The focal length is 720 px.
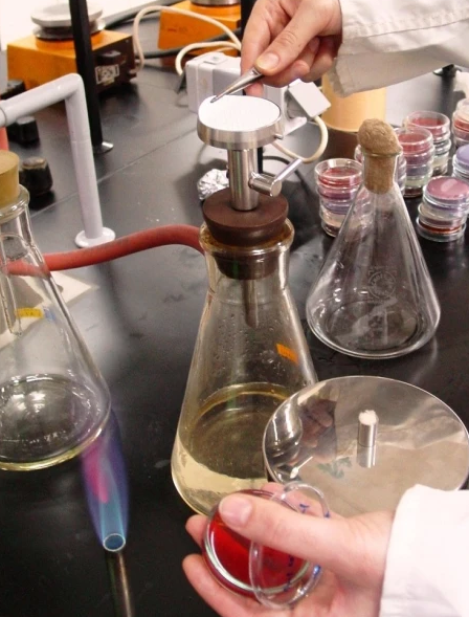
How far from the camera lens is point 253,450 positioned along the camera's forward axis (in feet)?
1.57

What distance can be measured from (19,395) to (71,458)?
0.07 metres

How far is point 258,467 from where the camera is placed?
0.47 meters

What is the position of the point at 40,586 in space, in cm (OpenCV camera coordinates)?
(-12, 18, 45)

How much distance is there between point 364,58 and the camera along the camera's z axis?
0.79 meters

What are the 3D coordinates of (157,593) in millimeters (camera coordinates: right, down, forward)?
(-48, 178, 448)

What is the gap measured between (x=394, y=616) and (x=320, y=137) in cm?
80

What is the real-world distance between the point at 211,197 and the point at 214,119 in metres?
0.05

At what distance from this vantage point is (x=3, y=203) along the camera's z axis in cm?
44

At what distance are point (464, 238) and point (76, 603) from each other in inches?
22.7

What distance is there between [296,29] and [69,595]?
515mm

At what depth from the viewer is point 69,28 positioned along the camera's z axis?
1141mm

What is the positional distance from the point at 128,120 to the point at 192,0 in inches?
13.6

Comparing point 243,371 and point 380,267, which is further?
point 380,267

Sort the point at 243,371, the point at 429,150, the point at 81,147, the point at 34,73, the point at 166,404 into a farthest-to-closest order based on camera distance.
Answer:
the point at 34,73, the point at 429,150, the point at 81,147, the point at 166,404, the point at 243,371

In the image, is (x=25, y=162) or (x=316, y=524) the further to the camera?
(x=25, y=162)

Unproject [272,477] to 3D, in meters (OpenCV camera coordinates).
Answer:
(0.02, 0.10, 0.41)

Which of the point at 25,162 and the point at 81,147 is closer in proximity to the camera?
the point at 81,147

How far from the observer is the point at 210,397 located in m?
0.50

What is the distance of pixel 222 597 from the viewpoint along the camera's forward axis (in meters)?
0.37

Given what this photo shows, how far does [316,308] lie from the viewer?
2.20ft

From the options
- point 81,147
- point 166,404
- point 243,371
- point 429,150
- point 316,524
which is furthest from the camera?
point 429,150

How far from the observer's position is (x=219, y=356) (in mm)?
486
